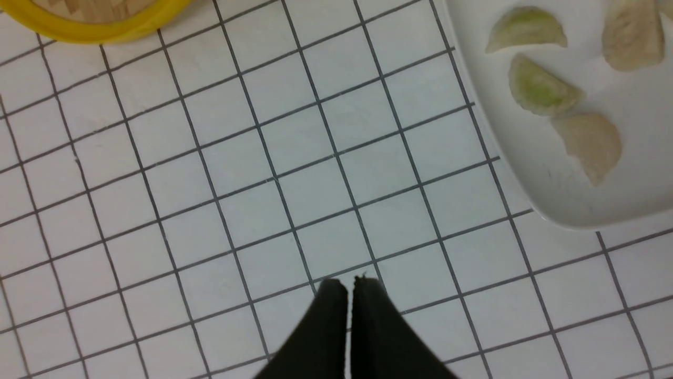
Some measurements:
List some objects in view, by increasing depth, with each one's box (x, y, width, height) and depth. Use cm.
beige vegetable piece: [603, 0, 62, 72], 28.0 cm
beige vegetable piece: [552, 114, 71, 72], 29.4 cm
beige vegetable piece: [509, 54, 76, 62], 29.5 cm
beige vegetable piece: [486, 6, 82, 47], 29.5 cm
white tray: [446, 0, 227, 230], 29.7 cm

